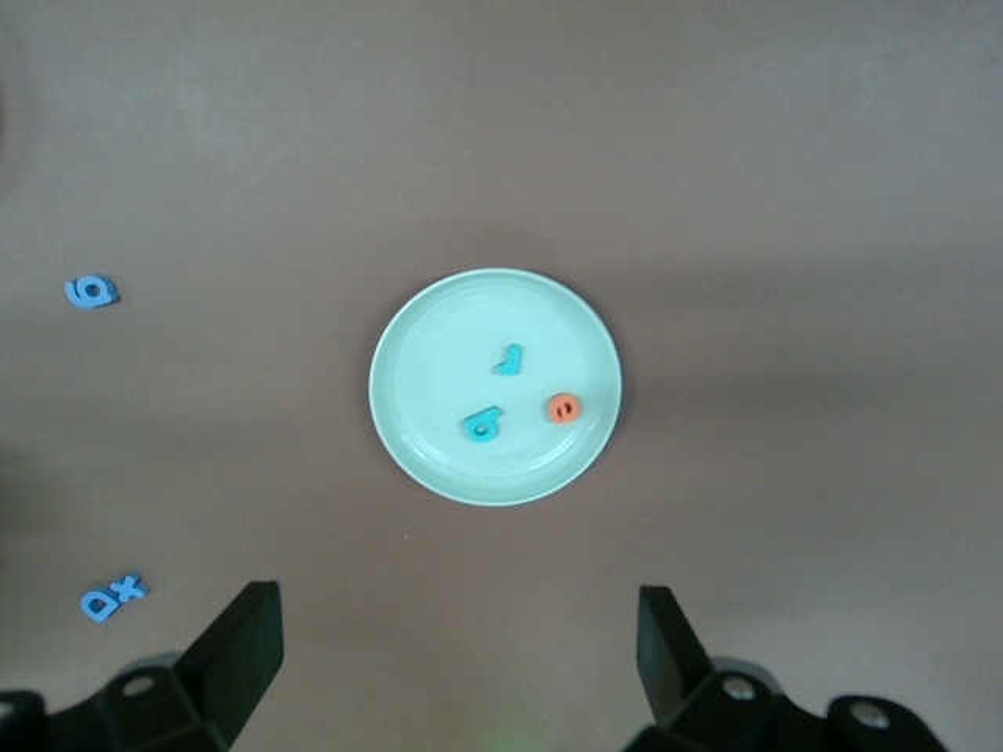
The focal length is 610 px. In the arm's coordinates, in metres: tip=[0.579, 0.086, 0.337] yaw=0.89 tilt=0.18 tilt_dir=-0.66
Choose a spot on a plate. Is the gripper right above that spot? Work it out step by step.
Plate: pixel (475, 359)
Spot straight below the gripper: (486, 332)
Error right in the image ≈ -0.009 m
Error up in the image ≈ -0.023 m
Image right, in the arm's axes = (cos(yaw), sin(yaw)) = (cos(0.89), sin(0.89)) = (0.629, 0.777)
Image up, in the arm's axes = (-sin(yaw), cos(yaw)) = (-0.777, 0.629)
Move = error right × image right + error up × image up = -0.009 × (0.629, 0.777) + (-0.023) × (-0.777, 0.629) = (0.012, -0.021) m
New position = tip + move = (0.579, 0.086) + (0.012, -0.021) = (0.591, 0.065) m
Distance to move = √(0.012² + (-0.021)²) = 0.024 m
Lined up (within 0.02 m)? 0.024 ≥ 0.02, so no
